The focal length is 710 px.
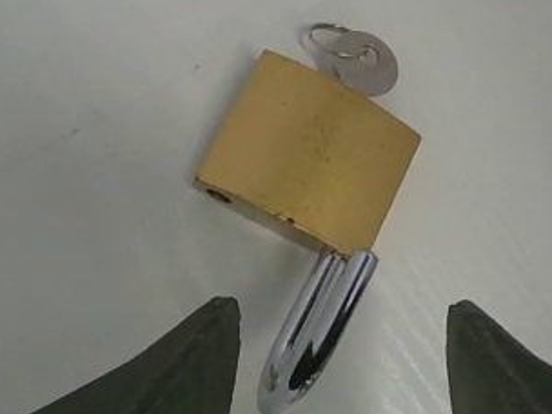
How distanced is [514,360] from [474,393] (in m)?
0.014

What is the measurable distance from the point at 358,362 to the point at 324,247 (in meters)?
0.032

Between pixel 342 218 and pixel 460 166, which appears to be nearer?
pixel 342 218

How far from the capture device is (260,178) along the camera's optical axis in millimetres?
176

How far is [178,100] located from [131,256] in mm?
43

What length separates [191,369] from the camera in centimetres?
11.0

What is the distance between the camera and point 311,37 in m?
0.201

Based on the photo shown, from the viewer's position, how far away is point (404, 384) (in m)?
0.187

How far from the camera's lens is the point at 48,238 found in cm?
18.0

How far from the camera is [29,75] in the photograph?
187 millimetres

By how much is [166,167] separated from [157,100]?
0.72 inches

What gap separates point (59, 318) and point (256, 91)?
0.242ft

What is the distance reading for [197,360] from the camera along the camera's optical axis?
0.115m

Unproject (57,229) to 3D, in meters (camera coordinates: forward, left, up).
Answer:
(0.181, 0.053, -0.006)

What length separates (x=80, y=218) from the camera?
182 millimetres

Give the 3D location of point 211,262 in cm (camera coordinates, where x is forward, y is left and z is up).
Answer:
(18.5, 1.6, -1.4)

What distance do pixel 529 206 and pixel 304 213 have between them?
0.073 metres

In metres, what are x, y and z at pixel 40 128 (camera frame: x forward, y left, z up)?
(0.185, 0.058, 0.020)

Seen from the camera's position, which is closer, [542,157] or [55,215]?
[55,215]

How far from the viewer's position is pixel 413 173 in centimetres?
19.9
